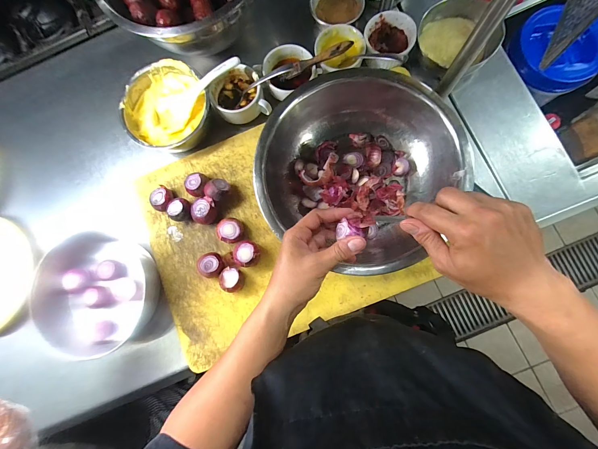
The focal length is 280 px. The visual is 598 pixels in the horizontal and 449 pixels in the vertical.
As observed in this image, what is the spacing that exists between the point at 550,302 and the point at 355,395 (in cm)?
19.0

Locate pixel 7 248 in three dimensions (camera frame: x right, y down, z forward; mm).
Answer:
(-878, 73, 826)

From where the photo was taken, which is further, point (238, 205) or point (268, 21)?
point (268, 21)

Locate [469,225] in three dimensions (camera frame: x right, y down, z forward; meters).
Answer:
(0.154, 0.001, 0.249)

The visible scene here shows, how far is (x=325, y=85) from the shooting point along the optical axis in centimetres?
45.9

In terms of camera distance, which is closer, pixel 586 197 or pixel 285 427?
pixel 285 427

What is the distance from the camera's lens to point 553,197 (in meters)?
0.50

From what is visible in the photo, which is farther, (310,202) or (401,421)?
(310,202)

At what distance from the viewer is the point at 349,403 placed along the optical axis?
22.8 cm

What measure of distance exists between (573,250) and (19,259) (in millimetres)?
2334

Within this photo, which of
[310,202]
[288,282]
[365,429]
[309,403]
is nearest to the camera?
[365,429]

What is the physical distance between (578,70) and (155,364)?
0.98m

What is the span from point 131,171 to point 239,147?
9.80 inches

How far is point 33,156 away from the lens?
576 millimetres

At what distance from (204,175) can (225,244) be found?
0.14 metres

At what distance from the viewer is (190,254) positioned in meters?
0.52

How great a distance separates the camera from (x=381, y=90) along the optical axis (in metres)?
0.47

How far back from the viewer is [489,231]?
0.24 metres

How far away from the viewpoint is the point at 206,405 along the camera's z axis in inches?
11.80

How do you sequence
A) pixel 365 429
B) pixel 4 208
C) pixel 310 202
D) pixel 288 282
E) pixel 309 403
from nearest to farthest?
pixel 365 429
pixel 309 403
pixel 288 282
pixel 310 202
pixel 4 208

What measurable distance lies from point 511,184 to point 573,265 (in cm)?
138.0

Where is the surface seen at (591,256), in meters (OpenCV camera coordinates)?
(1.457, 0.157, 1.373)

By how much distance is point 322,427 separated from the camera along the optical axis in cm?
20.7
